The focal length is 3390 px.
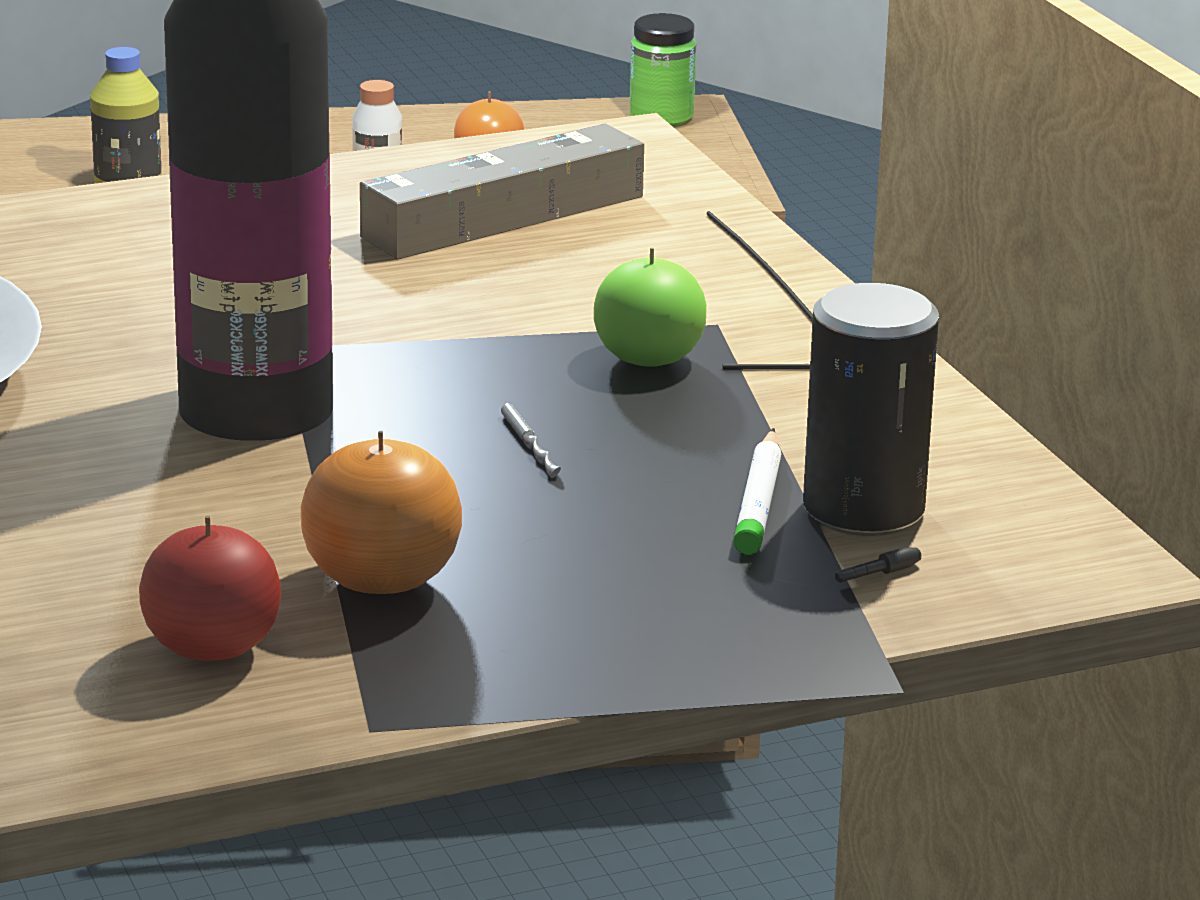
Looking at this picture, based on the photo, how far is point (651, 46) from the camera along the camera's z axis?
3.209 metres

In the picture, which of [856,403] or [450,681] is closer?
[450,681]

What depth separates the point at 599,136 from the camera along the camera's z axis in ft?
7.298

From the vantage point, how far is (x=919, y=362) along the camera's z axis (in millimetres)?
1768

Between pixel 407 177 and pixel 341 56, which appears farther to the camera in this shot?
pixel 341 56

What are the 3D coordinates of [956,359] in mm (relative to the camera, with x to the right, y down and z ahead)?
(253, -64, 2409)

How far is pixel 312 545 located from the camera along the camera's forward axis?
1.716 metres

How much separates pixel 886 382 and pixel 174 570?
38.7 cm

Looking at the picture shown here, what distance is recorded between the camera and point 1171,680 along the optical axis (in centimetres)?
219.1

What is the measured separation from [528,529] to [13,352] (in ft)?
1.134

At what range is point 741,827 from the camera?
3.204 meters

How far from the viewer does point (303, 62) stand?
1813 mm

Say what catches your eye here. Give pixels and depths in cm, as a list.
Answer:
- marker (758, 496): 181.5 cm

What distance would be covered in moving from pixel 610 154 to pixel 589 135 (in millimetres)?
30

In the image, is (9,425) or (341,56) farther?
(341,56)

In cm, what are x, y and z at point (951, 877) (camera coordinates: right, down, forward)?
(26.4, 32.1, 254.7)

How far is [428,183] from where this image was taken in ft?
7.035

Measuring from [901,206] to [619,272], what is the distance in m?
0.526
